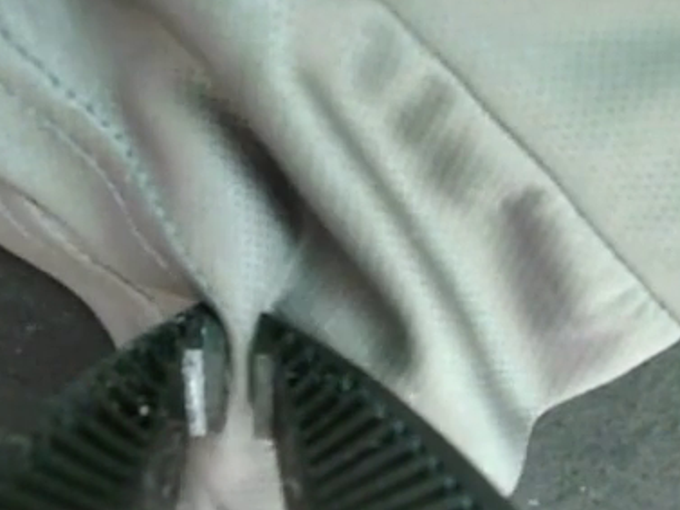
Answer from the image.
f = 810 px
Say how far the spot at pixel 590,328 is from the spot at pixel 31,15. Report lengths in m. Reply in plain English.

The distance of the spot at pixel 590,328 from the spot at pixel 31,15 is about 0.103 m.

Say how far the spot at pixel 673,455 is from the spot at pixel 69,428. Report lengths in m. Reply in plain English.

The distance of the spot at pixel 673,455 from the spot at pixel 69,428 is about 0.128 m.

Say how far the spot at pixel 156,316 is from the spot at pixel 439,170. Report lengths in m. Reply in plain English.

The distance of the spot at pixel 156,316 from the spot at pixel 439,170 is about 0.055 m.

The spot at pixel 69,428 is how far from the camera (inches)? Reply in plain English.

Relative to the camera, the spot at pixel 69,428 sits at a depth of 3.9 in.

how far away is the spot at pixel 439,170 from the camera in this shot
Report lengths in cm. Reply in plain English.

In this image, the depth of the spot at pixel 439,170 is roughly 12.8 cm.

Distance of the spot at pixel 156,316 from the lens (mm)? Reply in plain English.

In this image, the depth of the spot at pixel 156,316 is roughly 142 mm.

